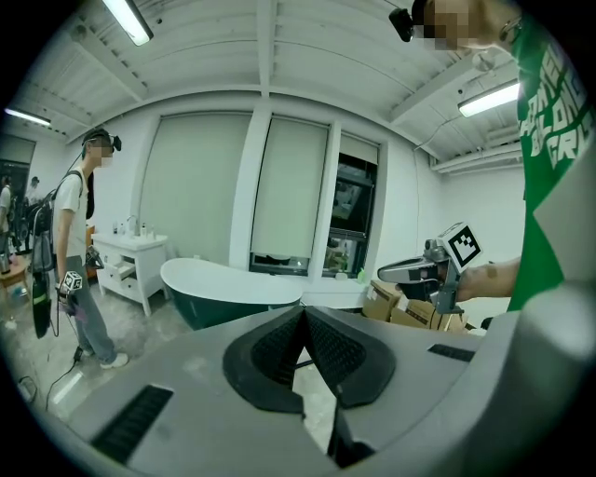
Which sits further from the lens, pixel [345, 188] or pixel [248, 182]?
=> pixel [345, 188]
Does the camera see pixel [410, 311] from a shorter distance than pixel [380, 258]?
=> yes
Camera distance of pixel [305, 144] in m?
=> 1.61 m
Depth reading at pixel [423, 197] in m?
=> 1.76 m
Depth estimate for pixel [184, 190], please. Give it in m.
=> 1.42 m
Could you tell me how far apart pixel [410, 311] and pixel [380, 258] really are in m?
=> 0.84 m
